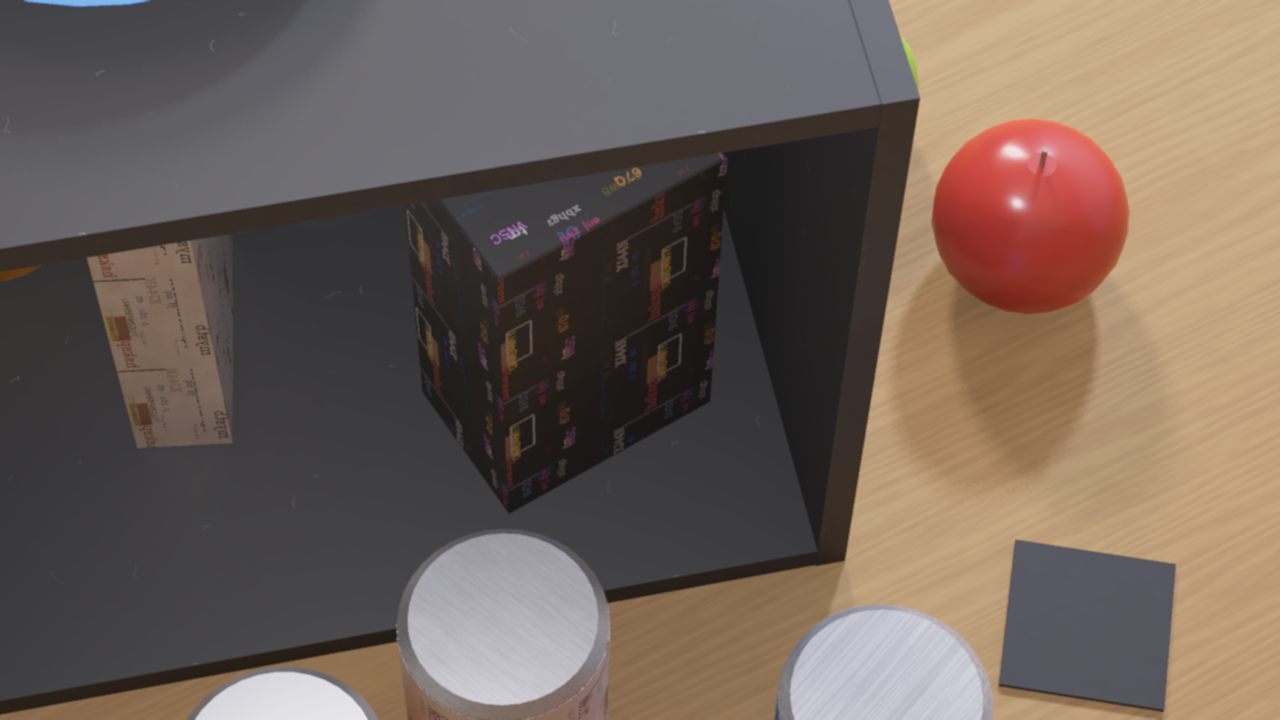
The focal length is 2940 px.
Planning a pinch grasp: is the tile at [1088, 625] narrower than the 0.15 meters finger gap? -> yes
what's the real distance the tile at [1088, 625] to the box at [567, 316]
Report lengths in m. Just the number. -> 0.25
